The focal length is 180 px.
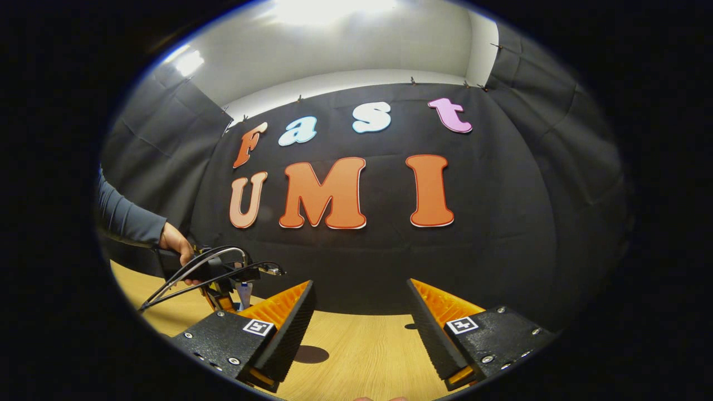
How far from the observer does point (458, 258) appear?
0.512m

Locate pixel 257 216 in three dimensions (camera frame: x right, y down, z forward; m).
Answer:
(-0.486, 0.059, 0.758)

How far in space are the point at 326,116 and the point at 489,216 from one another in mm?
918

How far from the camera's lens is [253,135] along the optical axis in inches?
37.67

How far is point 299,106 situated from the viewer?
92.2cm

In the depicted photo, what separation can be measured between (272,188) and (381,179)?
50.8cm

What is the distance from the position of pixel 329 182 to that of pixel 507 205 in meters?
0.715

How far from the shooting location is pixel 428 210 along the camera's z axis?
1.898ft

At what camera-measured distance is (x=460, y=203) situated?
0.555m

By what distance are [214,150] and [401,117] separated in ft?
4.373

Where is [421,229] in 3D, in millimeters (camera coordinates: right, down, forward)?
(211, 92, 570)

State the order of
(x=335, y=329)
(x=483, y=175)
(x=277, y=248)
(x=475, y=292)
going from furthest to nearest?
(x=277, y=248) → (x=483, y=175) → (x=475, y=292) → (x=335, y=329)

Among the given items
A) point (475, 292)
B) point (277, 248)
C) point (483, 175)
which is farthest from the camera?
point (277, 248)

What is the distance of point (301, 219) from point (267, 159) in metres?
0.458

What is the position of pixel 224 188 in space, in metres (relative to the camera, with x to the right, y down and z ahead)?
(-0.846, -0.122, 0.888)

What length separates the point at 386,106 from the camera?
0.748 metres

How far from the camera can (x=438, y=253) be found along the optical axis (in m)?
0.536

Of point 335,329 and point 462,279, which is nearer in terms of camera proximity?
point 335,329

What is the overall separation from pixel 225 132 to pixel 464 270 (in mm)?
1801

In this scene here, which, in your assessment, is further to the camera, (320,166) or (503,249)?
(320,166)

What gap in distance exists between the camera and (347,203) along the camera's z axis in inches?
25.88

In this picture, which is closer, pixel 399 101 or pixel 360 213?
pixel 360 213

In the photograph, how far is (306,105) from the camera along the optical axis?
909mm
